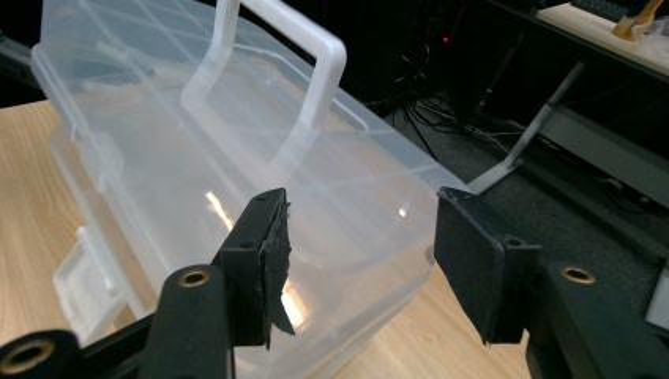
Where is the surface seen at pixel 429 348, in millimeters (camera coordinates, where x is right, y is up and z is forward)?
(95, -157, 338)

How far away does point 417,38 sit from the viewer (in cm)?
167.2

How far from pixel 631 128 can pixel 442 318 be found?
1.60m

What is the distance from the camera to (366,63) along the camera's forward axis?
1.67m

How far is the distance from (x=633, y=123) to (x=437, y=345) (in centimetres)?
162.9

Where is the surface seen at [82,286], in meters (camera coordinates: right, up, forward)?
(-0.191, -0.074, 0.259)

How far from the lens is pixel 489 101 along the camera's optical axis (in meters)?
1.94

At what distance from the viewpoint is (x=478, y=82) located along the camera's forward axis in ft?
5.69

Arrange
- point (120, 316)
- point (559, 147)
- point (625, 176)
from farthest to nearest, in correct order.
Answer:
point (559, 147) > point (625, 176) > point (120, 316)

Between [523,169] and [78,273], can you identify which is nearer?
[78,273]

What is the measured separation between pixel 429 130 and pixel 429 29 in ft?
1.66

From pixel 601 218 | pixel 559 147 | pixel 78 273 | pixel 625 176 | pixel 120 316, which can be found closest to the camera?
pixel 78 273

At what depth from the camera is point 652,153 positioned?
126.9 cm

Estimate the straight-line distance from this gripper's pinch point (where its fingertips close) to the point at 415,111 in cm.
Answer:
189.4

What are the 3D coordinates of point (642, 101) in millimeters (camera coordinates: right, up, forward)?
(1250, 353, 1378)

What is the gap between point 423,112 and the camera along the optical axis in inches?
75.10

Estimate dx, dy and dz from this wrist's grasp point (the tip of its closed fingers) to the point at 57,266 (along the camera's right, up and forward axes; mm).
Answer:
(-275, -68, 216)

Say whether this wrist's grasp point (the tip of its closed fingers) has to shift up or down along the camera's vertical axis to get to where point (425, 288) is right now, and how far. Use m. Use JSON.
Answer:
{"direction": "down", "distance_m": 0.105}

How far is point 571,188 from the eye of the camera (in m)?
1.66

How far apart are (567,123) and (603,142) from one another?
0.15 m

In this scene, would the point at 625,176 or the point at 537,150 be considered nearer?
the point at 625,176

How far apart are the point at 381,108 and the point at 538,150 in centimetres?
89.5

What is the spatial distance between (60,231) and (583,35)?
115.6cm

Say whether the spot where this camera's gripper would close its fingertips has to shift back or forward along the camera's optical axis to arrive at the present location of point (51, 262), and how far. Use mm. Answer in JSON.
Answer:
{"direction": "forward", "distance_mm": 217}

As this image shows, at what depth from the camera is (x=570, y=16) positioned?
0.99 metres

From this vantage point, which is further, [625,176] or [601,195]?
[601,195]

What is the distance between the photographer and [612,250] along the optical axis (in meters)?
1.42
